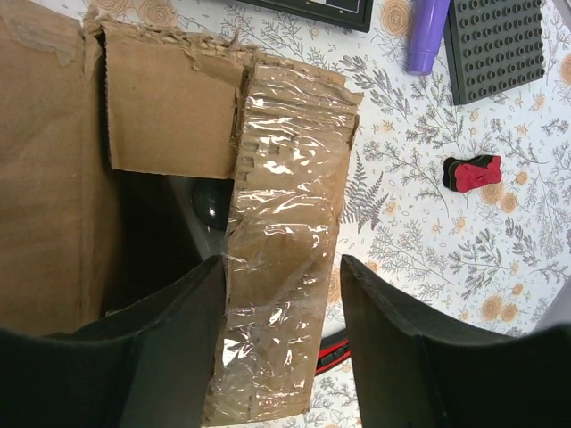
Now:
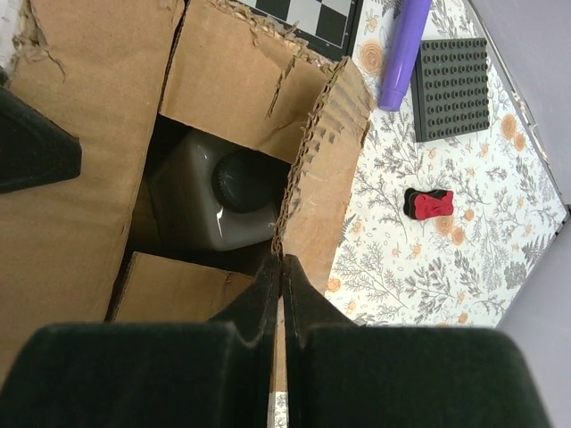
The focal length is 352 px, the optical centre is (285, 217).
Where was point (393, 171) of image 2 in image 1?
[428, 142]
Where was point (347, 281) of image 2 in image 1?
[384, 263]
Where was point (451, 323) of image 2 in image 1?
[504, 295]
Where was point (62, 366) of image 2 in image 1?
on the gripper
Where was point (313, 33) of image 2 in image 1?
[323, 2]
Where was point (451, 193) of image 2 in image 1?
[497, 158]
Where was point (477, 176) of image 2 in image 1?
[531, 134]
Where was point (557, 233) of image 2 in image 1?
out of view
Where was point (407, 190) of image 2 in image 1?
[446, 160]
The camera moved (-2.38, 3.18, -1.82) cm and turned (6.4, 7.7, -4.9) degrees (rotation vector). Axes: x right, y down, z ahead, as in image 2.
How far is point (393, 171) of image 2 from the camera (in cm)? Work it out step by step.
Same point in image 1: (428, 142)
Lens distortion: small
With the camera's turn undone = (428, 142) rotated by (-6.4, -7.7, 4.9) degrees = (378, 194)
Disparity in y = 194 - 171 = 23 px
Pixels from centre = 194 - 217 = -23 px
Depth = (focal length × move down - pixels from centre × move ahead) / disparity = (352 × 3.18 - (-23) × (-1.82)) / 23 = (1119.36 - 41.86) / 23 = 1077.5 / 23 = 46.8 cm
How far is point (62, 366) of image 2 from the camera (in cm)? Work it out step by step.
Same point in image 1: it moves with the camera, so can't triangulate
Estimated depth ≈ 3.1 cm
